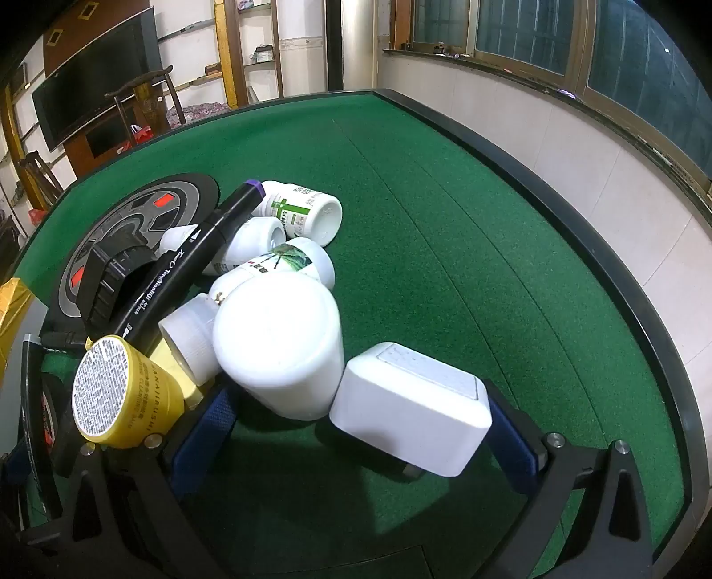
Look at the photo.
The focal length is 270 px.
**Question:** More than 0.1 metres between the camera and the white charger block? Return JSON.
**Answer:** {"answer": false}

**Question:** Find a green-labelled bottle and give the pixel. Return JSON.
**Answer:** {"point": [311, 214]}

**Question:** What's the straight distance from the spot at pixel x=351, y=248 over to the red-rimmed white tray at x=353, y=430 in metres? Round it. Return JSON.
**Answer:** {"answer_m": null}

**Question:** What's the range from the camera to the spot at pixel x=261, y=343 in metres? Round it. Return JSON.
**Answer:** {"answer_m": 0.07}

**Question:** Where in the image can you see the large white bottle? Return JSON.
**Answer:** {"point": [281, 352]}

